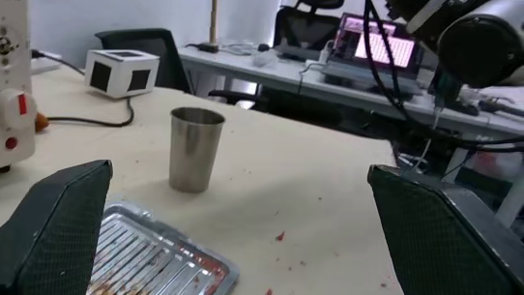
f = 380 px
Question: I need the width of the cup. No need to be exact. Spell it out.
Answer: five centimetres

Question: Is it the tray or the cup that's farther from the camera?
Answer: the cup

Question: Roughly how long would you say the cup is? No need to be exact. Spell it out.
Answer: ten centimetres

